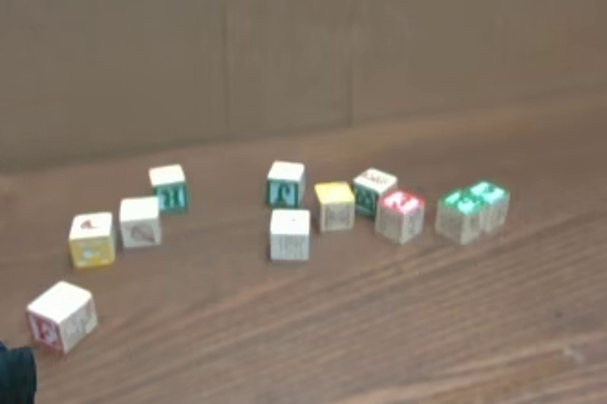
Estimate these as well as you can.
> how far do the fingers have to go forward to get to the whitish cube at (59, 313)
Use mm. No need to be exact. Leave out the unit.
223
> what sideways move puts the gripper in line with the yellow cube at (335, 194)? Use mm. No need to be exact. Leave out the unit. Count right as positive.
+27
> What's the straight-line gap from fingertip to the pale cube at (291, 220)? Use mm. No need to be exact. Leave out the unit.
377
